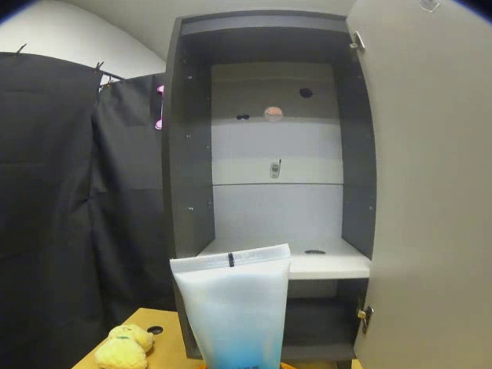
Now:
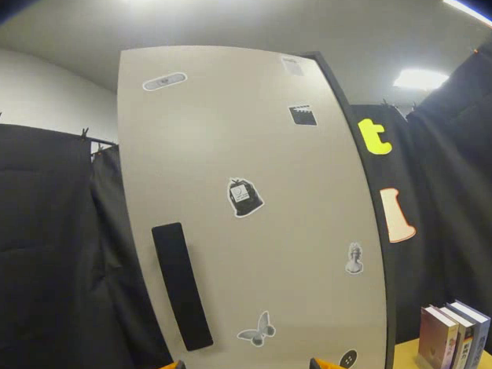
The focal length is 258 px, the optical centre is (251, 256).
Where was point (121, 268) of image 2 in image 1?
[106, 193]
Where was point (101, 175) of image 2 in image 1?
[106, 103]
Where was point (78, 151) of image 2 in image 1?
[89, 81]
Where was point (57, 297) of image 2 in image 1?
[35, 217]
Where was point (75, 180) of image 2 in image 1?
[79, 105]
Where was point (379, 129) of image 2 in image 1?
hidden
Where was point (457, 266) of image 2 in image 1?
hidden
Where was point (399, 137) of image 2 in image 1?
hidden
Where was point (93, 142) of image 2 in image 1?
[104, 75]
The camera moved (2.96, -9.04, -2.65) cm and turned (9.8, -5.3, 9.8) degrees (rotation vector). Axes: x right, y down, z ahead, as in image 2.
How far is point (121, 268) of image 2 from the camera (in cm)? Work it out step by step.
In image 1: (106, 193)
Lens distortion: too large to triangulate
Depth ≈ 97.3 cm
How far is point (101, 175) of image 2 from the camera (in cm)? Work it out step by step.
In image 1: (106, 103)
Lens distortion: too large to triangulate
Depth ≈ 102.9 cm
